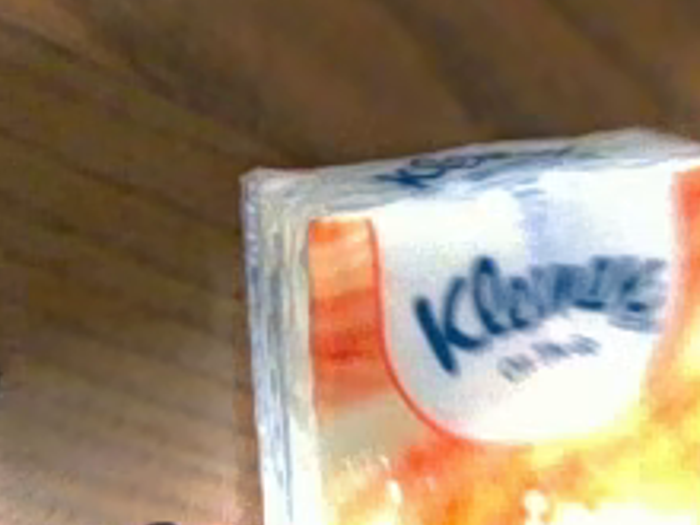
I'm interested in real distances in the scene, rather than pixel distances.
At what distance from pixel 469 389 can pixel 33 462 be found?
49 mm

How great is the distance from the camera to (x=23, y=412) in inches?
4.54

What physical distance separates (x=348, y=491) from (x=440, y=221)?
1.13 inches

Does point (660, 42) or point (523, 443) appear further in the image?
point (660, 42)

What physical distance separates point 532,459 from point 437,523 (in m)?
0.012

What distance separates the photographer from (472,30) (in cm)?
12.2

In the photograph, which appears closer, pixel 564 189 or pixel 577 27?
pixel 564 189

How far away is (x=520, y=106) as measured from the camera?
127mm

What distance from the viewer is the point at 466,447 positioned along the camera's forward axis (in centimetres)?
10.6

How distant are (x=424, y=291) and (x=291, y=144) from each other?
0.090ft

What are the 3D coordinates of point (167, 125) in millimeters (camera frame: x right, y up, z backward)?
(-19, 15, -112)

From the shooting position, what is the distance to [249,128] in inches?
4.55

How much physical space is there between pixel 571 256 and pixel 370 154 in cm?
2.9

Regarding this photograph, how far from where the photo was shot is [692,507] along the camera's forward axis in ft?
0.403

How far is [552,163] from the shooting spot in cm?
11.2

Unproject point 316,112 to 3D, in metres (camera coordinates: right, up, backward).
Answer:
(-0.004, 0.017, -0.118)

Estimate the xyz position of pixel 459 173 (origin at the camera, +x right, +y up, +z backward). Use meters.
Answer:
(0.012, 0.010, -0.111)

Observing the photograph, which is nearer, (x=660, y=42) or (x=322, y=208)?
(x=322, y=208)

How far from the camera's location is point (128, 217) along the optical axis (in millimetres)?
114

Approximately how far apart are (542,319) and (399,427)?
1.8cm

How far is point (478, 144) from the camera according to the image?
0.414ft
